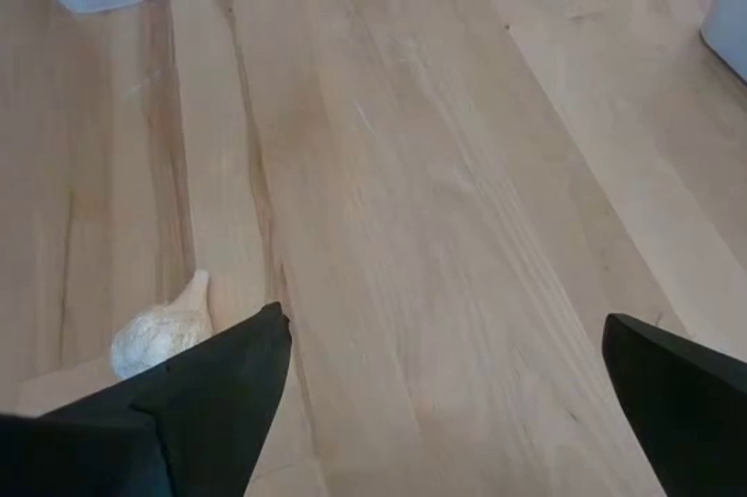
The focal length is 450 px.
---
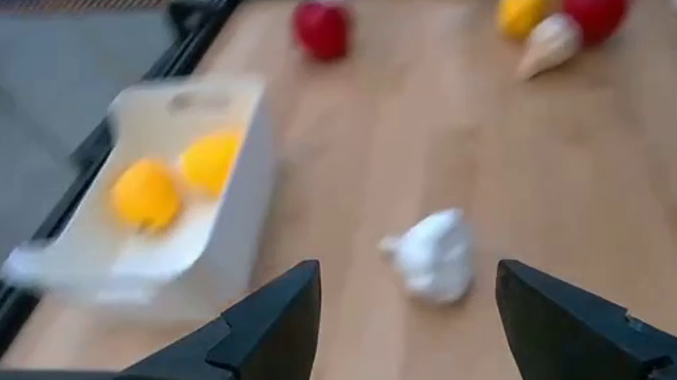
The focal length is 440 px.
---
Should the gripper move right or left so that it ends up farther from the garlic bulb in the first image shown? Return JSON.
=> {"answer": "right"}
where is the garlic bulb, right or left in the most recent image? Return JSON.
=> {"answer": "right"}
